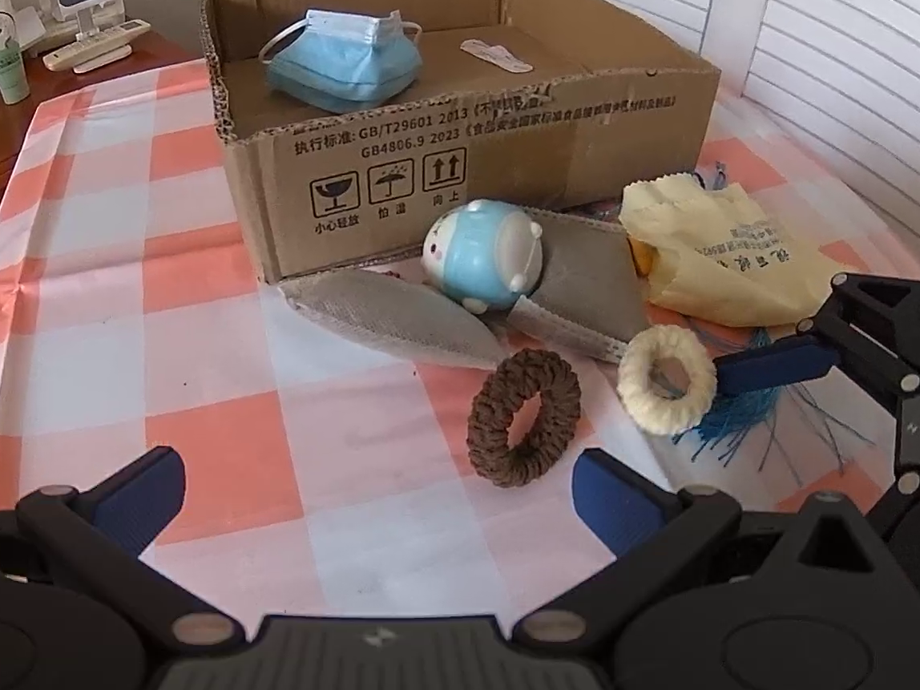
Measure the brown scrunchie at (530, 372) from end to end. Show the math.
Actual size ≈ 4.6 cm
Edge pixels: (488, 479), (560, 357)
Size in pixels = √((560 - 488)² + (479 - 357)²) = 142 px
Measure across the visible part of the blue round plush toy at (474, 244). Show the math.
Actual size ≈ 4.6 cm
Edge pixels: (439, 218), (533, 288)
Size in pixels = √((533 - 439)² + (288 - 218)²) = 117 px
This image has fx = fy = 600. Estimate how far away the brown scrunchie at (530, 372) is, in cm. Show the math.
Distance = focal length · actual size / size in pixels = 600 · 4.6 / 142 = 19.4 cm
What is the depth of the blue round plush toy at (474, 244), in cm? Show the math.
Distance = focal length · actual size / size in pixels = 600 · 4.6 / 117 = 23.6 cm
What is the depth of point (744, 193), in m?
0.278
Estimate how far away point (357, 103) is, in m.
0.315
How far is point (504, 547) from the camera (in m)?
0.181
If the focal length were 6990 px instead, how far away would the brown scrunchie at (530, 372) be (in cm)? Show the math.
Distance = focal length · actual size / size in pixels = 6990 · 4.6 / 142 = 226.4 cm
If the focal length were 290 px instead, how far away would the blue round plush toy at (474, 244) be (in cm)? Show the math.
Distance = focal length · actual size / size in pixels = 290 · 4.6 / 117 = 11.4 cm
